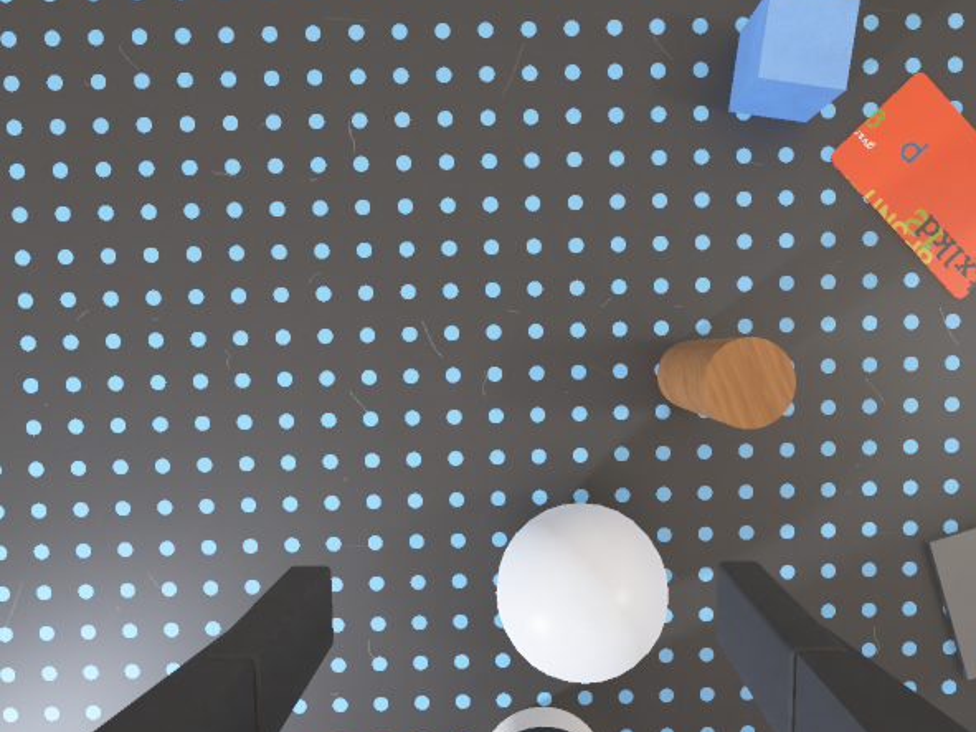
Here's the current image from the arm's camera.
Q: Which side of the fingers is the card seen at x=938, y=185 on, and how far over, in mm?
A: 181 mm right
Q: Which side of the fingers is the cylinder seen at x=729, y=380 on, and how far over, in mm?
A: 67 mm right
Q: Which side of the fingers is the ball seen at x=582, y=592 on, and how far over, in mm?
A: 20 mm right
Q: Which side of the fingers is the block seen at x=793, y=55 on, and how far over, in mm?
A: 102 mm right
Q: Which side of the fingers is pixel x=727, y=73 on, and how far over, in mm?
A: 88 mm right
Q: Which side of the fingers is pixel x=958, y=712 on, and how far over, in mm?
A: 198 mm right
